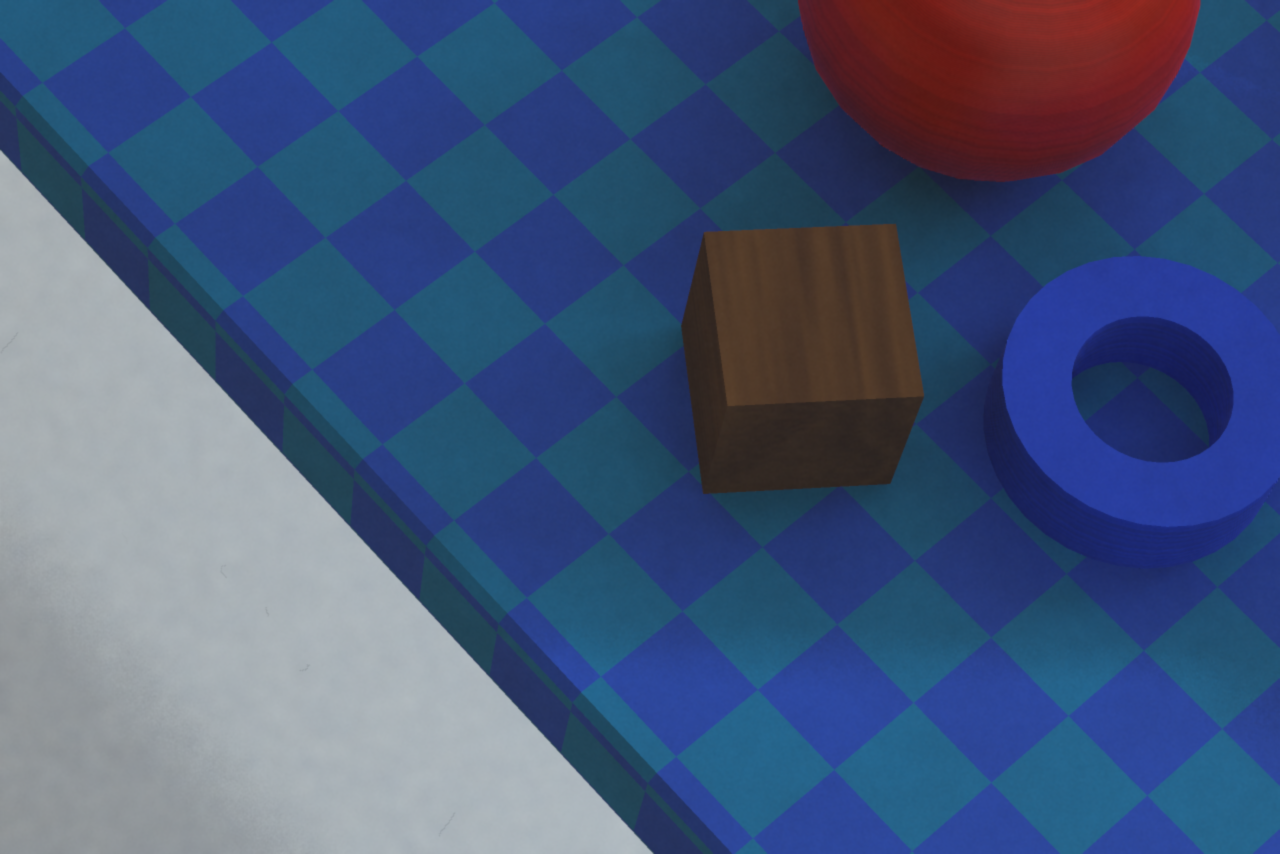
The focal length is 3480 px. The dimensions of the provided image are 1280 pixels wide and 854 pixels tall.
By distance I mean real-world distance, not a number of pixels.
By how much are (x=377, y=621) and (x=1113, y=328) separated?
2.756 feet

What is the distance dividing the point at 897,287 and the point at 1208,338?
0.067 meters

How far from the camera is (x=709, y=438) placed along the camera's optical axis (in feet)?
2.179

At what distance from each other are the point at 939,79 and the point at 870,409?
2.59 inches

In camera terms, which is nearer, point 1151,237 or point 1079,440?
point 1079,440

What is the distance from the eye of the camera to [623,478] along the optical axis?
67.5 centimetres

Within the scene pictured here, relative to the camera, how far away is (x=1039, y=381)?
67.3 centimetres

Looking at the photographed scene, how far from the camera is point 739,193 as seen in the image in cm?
70.7

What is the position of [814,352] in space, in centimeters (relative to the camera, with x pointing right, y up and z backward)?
(3.3, 1.4, -64.9)

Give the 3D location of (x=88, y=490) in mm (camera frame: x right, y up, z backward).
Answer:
(-238, -27, -1505)

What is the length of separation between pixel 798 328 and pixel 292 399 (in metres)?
0.101

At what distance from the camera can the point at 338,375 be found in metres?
0.679

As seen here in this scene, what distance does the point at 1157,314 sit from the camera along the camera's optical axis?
68.2 centimetres

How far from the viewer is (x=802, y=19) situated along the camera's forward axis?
0.693 metres

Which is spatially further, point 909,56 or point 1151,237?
point 1151,237

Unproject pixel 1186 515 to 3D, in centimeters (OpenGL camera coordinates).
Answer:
(10.4, -1.7, -66.3)

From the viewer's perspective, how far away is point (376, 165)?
701 mm

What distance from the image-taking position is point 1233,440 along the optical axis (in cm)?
67.1

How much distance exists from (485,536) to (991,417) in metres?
0.102
